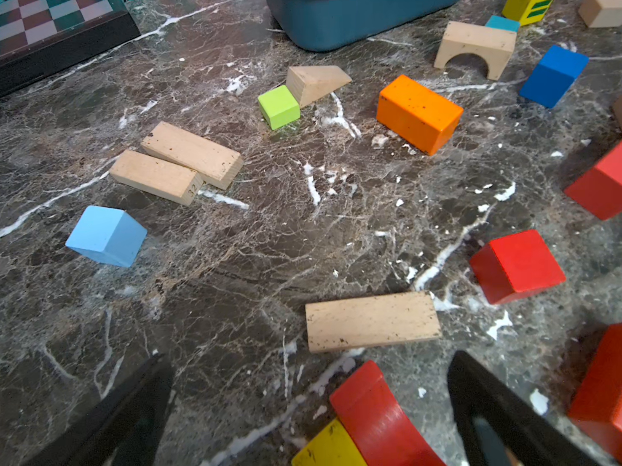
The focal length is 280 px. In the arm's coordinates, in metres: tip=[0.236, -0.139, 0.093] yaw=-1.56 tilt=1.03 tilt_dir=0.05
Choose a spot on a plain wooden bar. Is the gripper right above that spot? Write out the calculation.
Plain wooden bar: at (392, 319)
Spot straight below the gripper: (317, 379)
Gap right in the image ≈ 0.044 m
Gap up in the image ≈ 0.028 m
Image right, in the arm's axes = (cos(yaw), sin(yaw)) = (cos(-1.56), sin(-1.56)) = (0.011, -1.000)
Image up, in the arm's axes = (-sin(yaw), cos(yaw)) = (1.000, 0.011)
Move = gap right * image right + gap up * image up = 0.044 * (0.011, -1.000) + 0.028 * (1.000, 0.011) = (0.028, -0.044) m
Target = tip + move = (0.236, -0.139) + (0.028, -0.044) = (0.264, -0.183) m
Distance to move = sqrt(0.028^2 + (-0.044)^2) = 0.052 m
Lined up (within 0.02 m)? 0.052 >= 0.02, so no
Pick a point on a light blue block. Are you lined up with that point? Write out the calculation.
Light blue block: at (108, 235)
Spot straight below the gripper: (317, 379)
Gap right in the image ≈ -0.135 m
Gap up in the image ≈ 0.076 m
Image right, in the arm's axes = (cos(yaw), sin(yaw)) = (cos(-1.56), sin(-1.56)) = (0.011, -1.000)
Image up, in the arm's axes = (-sin(yaw), cos(yaw)) = (1.000, 0.011)
Move = gap right * image right + gap up * image up = -0.135 * (0.011, -1.000) + 0.076 * (1.000, 0.011) = (0.075, 0.136) m
Target = tip + move = (0.236, -0.139) + (0.075, 0.136) = (0.311, -0.003) m
Distance to move = sqrt(0.075^2 + 0.136^2) = 0.155 m
Lined up (within 0.02 m)? 0.155 >= 0.02, so no
